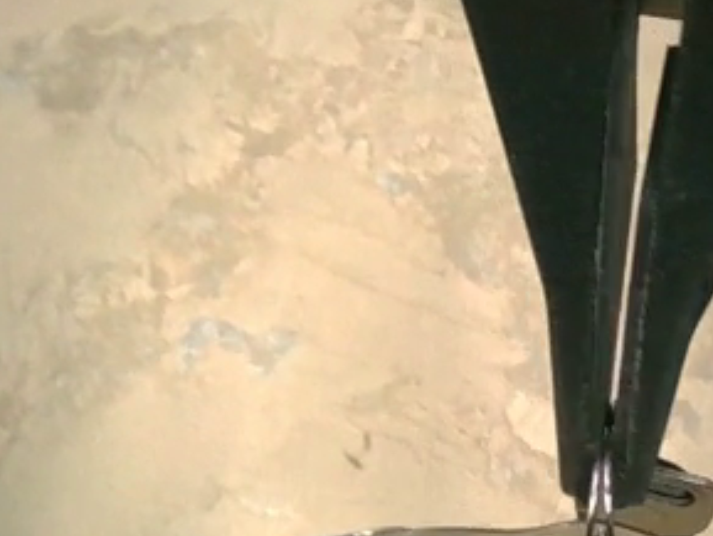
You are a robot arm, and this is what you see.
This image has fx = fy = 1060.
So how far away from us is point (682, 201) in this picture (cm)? Somewhere near 12.4 cm.
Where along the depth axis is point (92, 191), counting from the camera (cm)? 61.2 cm.
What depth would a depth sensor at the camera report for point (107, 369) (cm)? 52.6 cm.
